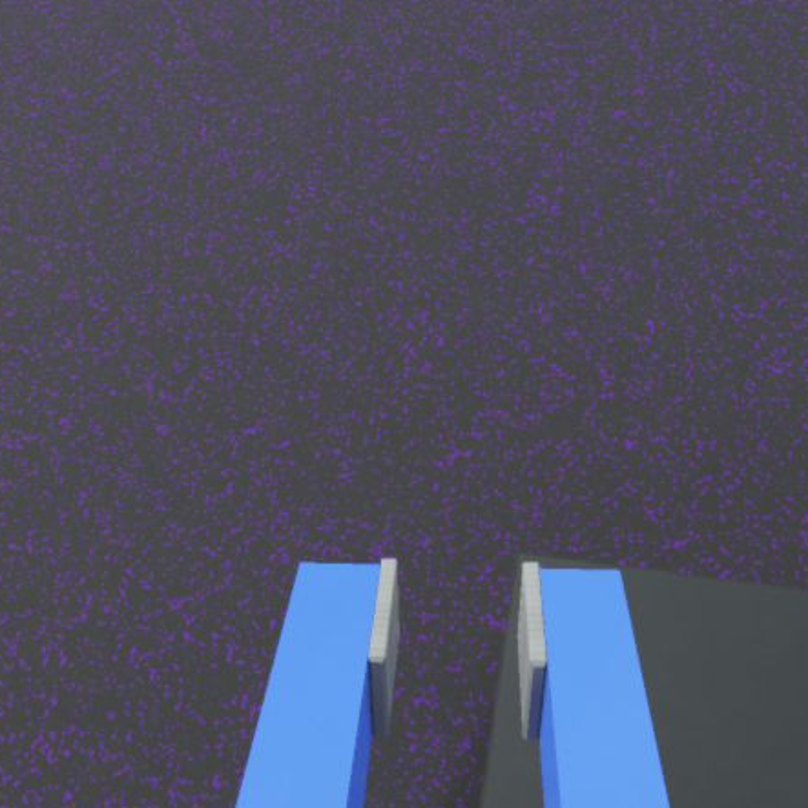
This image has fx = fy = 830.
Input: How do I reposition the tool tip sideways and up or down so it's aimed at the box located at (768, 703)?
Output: right by 6.5 cm and down by 5.2 cm
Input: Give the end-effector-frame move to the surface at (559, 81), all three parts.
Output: right by 4.3 cm, up by 1.6 cm and forward by 32.8 cm
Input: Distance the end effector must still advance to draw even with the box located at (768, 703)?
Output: 2.2 cm
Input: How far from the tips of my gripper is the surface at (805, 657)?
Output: 9.3 cm
